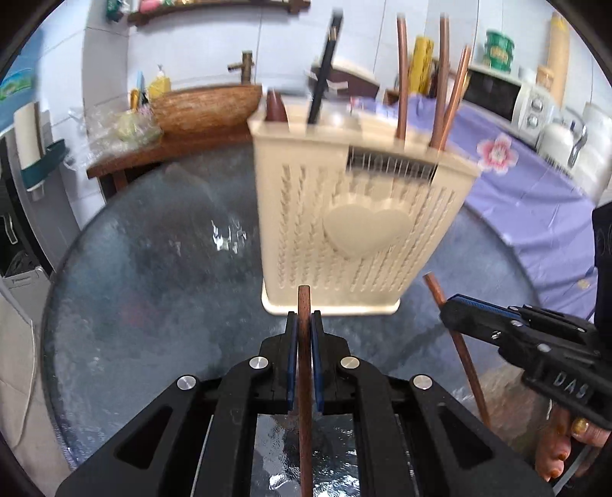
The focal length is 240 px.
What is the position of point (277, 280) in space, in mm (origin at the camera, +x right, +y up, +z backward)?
(-21, -17, -177)

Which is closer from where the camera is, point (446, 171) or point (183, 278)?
point (446, 171)

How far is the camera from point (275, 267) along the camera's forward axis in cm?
16.7

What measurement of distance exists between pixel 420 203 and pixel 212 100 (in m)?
0.629

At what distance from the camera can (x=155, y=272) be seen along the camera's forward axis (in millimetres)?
222

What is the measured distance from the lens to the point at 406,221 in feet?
0.451

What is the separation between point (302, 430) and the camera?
0.317ft

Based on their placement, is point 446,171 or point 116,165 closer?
point 446,171

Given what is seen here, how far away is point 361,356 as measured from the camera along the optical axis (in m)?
0.184

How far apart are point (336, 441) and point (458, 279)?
248 mm

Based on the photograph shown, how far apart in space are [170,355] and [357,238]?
0.176 meters

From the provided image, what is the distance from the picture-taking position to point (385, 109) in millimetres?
649

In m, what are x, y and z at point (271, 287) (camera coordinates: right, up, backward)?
(-0.027, -0.024, -0.186)

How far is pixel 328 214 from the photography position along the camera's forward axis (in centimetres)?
13.2

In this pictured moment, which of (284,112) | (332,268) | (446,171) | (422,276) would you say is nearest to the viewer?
(446,171)

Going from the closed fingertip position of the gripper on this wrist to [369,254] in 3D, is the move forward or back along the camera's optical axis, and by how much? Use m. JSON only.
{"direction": "forward", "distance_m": 0.029}

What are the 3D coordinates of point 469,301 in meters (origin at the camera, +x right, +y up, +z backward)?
(0.098, -0.026, -0.114)

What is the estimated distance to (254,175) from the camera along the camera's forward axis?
1.341 feet

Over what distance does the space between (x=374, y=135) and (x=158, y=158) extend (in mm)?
614

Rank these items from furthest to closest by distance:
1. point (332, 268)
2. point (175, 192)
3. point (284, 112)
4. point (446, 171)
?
point (175, 192)
point (332, 268)
point (284, 112)
point (446, 171)

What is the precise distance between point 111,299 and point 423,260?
30.5 centimetres

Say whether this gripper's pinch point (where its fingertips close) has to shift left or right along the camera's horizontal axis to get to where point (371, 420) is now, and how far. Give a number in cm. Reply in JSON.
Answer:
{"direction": "right", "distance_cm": 1.9}

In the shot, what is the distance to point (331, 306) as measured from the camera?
0.680ft

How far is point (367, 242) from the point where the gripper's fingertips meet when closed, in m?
0.063

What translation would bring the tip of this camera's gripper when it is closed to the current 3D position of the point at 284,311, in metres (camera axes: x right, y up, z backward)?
(-0.018, -0.013, -0.074)

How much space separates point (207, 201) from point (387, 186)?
0.955 ft

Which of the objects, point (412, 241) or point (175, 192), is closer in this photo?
point (412, 241)
